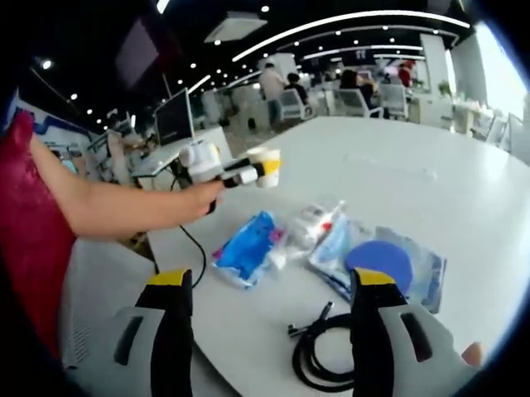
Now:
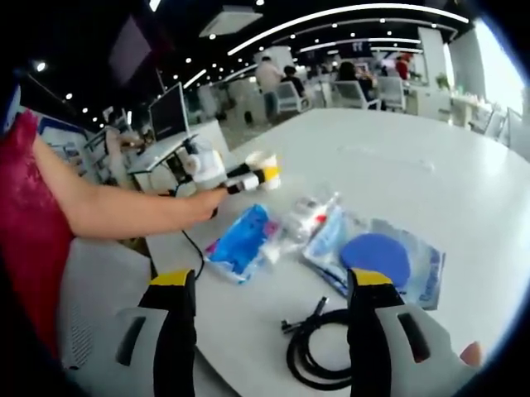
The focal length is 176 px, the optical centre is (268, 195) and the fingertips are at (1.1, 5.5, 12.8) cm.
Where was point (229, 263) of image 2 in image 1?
[236, 269]
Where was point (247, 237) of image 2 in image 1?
[253, 244]
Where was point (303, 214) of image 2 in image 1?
[309, 221]
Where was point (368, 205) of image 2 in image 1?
[372, 213]
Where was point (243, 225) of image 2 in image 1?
[249, 231]
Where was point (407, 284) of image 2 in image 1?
[409, 289]
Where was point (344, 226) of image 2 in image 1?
[348, 233]
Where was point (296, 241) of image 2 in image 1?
[302, 248]
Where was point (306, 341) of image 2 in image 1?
[312, 345]
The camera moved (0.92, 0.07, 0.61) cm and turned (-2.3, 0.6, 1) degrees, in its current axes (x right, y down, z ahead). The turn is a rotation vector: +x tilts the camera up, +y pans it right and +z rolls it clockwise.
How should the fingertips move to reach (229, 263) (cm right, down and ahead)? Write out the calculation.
Match in image 1: (236, 269)
Lens distortion: small
Without the rotation = (236, 269) rotated by (2.3, -0.6, -1) degrees = (236, 262)
Disparity in x = 236 - 229 = 7 px, too small to triangulate
Depth ≈ 25.8 cm
Right of the camera ≈ -6.1 cm
Down from the camera ≈ 10.8 cm
Offset = (right, down, depth) - fingertips = (-6.1, 10.8, 25.8) - (1.1, 5.5, 12.8) = (-7.2, 5.3, 13.0) cm
Between the fingers? no
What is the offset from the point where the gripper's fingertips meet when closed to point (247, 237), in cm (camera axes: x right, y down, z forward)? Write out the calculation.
Match in image 1: (253, 244)
Lens distortion: small
Without the rotation = (253, 244) rotated by (2.3, -0.6, -1) degrees = (252, 237)
Disparity in x = 252 - 247 = 5 px, too small to triangulate
Depth ≈ 29.8 cm
Right of the camera ≈ -3.7 cm
Down from the camera ≈ 7.4 cm
Offset = (right, down, depth) - fingertips = (-3.7, 7.4, 29.8) - (1.1, 5.5, 12.8) = (-4.8, 1.9, 17.0) cm
Between the fingers? no
